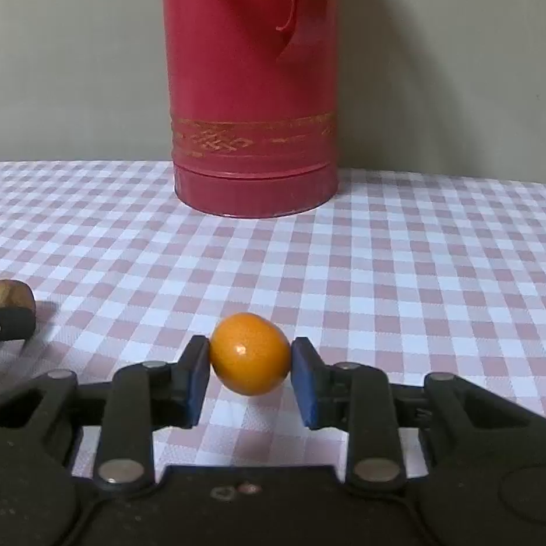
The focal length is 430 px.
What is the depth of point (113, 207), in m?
0.381
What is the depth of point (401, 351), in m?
0.218
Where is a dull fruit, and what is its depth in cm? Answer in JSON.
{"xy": [8, 296], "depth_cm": 22.4}
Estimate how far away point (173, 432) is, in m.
0.179
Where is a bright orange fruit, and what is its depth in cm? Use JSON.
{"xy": [251, 353], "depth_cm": 13.2}
